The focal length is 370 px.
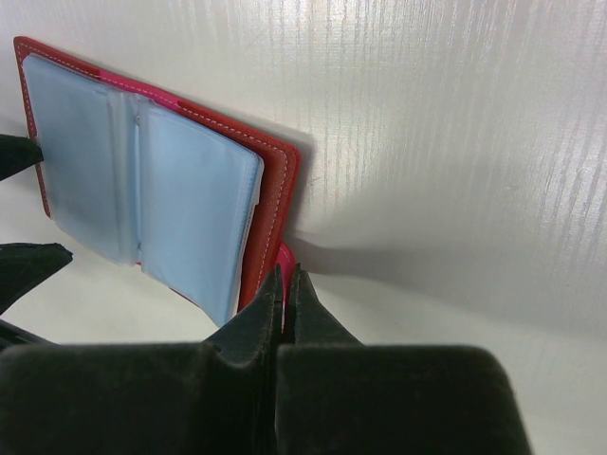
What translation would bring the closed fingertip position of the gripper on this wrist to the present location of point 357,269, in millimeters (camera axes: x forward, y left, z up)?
(7, -27, 3)

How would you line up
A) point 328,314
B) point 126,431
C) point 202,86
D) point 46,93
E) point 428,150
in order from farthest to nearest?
point 46,93
point 202,86
point 428,150
point 328,314
point 126,431

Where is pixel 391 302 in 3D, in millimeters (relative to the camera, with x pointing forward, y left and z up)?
(156, -36, -31)

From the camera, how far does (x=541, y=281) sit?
127 mm

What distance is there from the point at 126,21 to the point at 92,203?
92 millimetres

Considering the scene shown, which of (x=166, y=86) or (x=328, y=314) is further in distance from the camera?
(x=166, y=86)

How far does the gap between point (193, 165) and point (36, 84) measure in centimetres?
9.6

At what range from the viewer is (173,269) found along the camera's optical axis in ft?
0.617

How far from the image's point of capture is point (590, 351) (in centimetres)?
13.0

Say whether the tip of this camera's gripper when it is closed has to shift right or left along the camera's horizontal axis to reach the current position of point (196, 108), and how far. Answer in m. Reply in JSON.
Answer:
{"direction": "left", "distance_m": 0.037}

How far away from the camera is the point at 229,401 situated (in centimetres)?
4.7

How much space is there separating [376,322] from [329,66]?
106 mm

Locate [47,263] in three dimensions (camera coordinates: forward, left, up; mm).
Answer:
(165, 116, -15)

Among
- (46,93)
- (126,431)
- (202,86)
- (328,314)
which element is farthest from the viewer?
(46,93)

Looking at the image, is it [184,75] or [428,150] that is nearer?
[428,150]

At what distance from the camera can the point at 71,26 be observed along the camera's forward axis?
163 mm

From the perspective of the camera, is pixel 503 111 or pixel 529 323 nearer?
pixel 503 111

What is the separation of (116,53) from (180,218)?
0.076m

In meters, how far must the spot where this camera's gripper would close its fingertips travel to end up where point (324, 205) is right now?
0.032

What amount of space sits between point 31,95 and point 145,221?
0.277 feet

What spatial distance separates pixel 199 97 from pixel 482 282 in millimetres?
132

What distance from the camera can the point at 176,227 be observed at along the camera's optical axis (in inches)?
6.87

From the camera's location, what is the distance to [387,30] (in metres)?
0.113

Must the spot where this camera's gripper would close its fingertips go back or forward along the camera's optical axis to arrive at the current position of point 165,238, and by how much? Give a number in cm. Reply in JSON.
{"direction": "forward", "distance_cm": 3.3}

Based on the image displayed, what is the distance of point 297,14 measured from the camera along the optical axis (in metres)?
0.122

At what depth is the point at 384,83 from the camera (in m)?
0.120

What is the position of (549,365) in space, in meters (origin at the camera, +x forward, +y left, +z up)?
(0.139, -0.092, -0.051)
